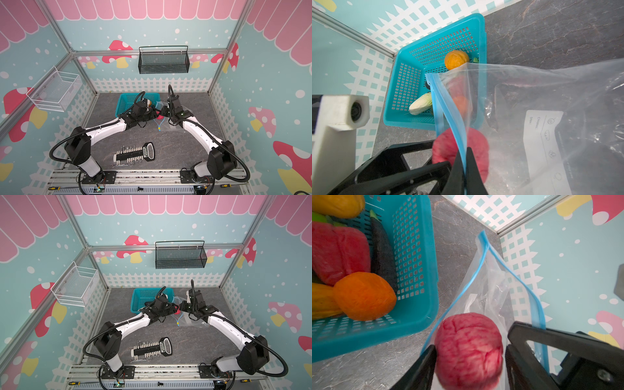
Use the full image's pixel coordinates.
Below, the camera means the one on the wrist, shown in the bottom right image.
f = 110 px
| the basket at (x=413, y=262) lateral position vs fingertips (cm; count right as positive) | -9.4 |
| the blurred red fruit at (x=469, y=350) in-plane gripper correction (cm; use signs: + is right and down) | [+0.0, -1.5] |
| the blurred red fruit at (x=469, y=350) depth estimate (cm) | 7.9 |
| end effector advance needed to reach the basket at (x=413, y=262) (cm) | 12.4 |
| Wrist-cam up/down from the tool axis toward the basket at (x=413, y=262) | up |
